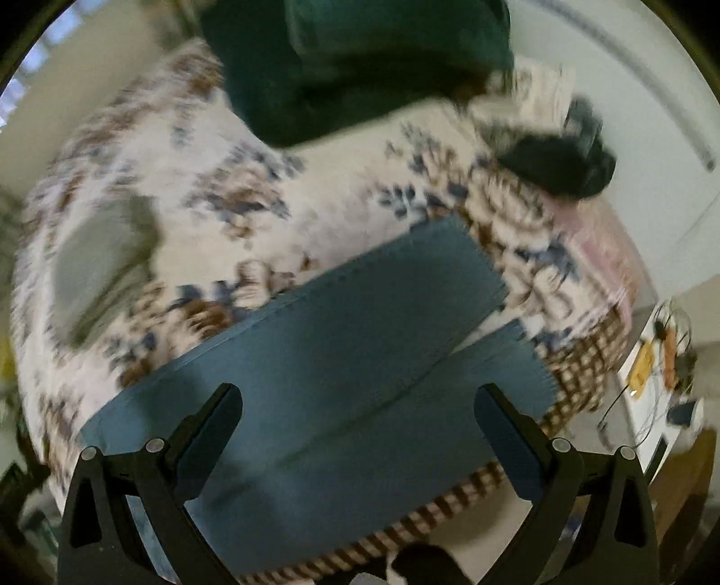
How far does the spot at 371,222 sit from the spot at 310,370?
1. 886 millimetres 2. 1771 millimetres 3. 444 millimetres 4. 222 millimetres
4. 222 millimetres
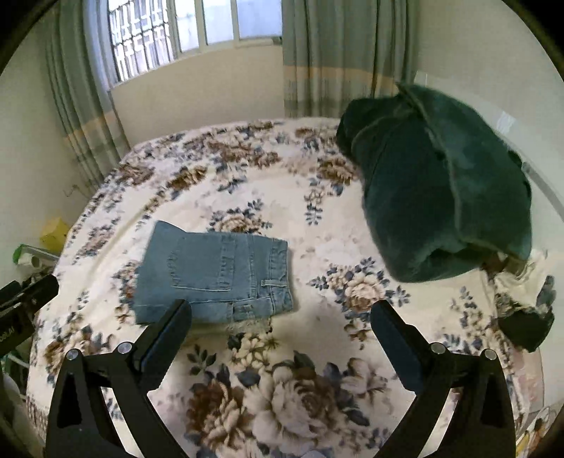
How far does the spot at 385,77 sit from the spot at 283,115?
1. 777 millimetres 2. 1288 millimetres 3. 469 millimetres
1. 777 millimetres
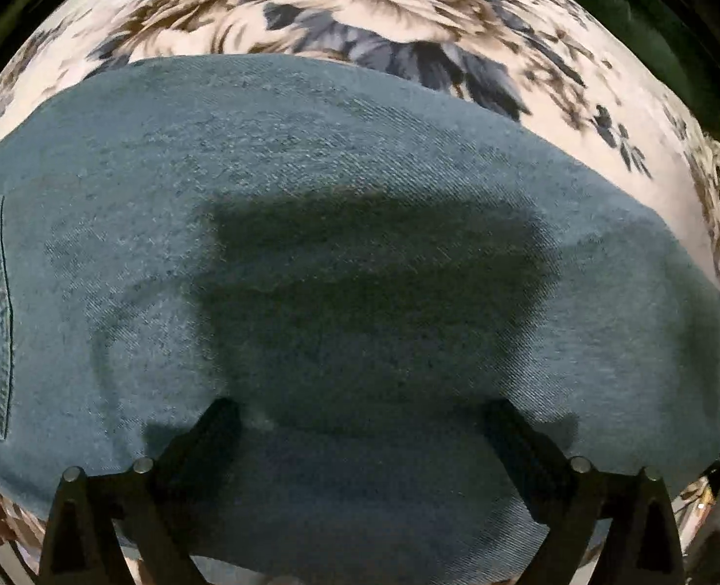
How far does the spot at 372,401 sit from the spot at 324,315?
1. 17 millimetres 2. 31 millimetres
2. 31 millimetres
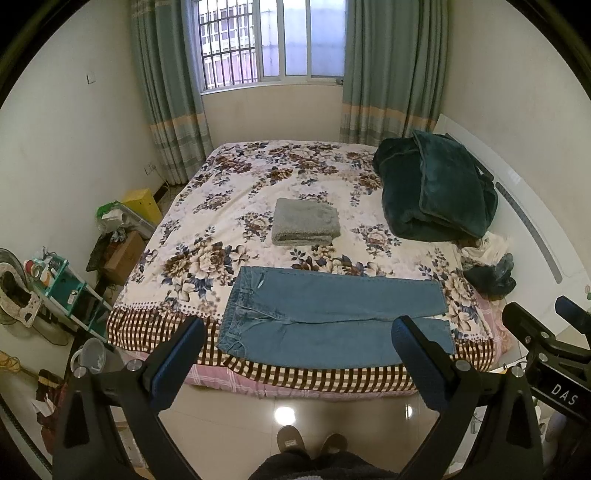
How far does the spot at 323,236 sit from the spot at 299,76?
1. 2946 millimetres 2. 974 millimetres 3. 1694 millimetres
3. 1694 millimetres
